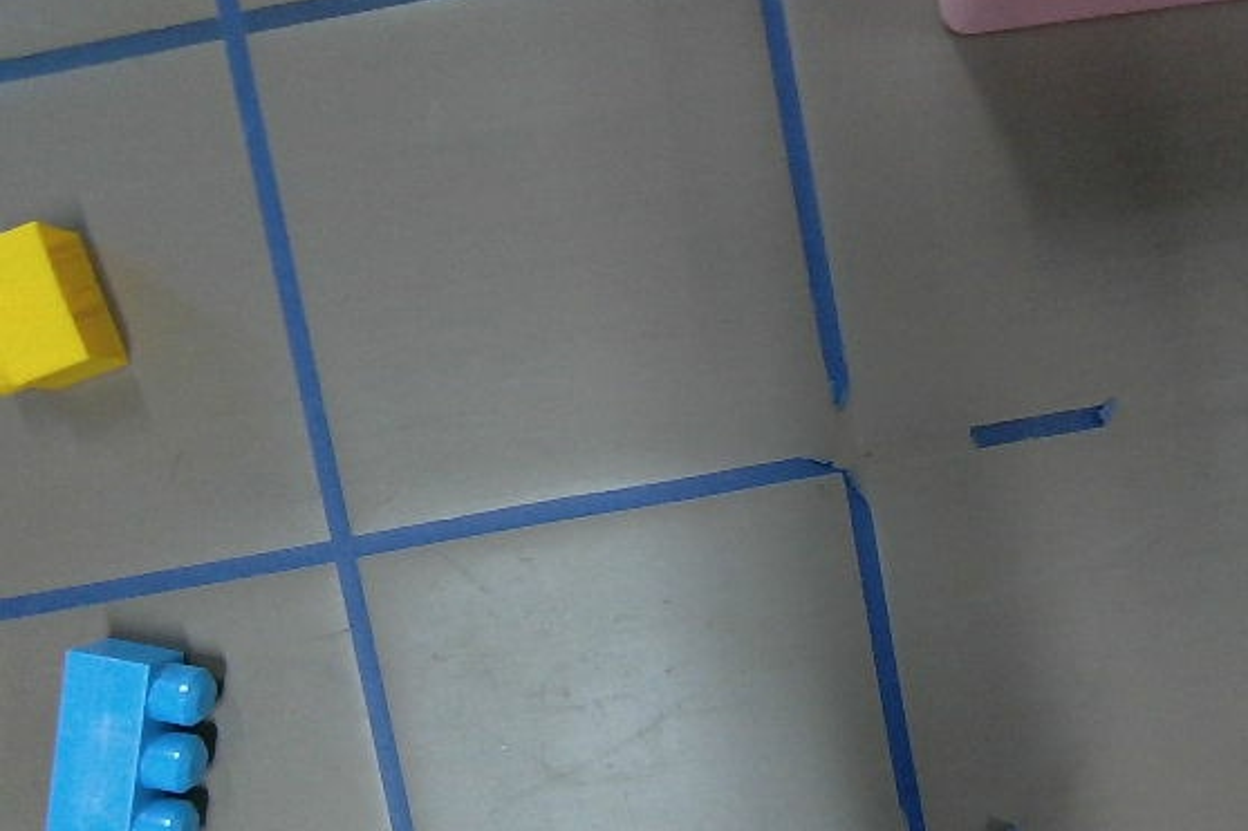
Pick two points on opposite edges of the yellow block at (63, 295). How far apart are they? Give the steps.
True size ≈ 6.8 cm
Endpoints: (63, 231), (63, 386)
Size in the image = 386 − 231 = 155 px
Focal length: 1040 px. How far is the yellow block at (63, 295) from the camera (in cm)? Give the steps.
Distance = focal length × true size ÷ size in the image = 1040 × 6.8 ÷ 155 = 45.6 cm
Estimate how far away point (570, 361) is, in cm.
47.7
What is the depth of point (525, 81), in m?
0.467
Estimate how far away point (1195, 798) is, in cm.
49.0
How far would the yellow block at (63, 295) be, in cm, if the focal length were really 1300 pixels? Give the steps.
Distance = focal length × true size ÷ size in the image = 1300 × 6.8 ÷ 155 = 57.0 cm
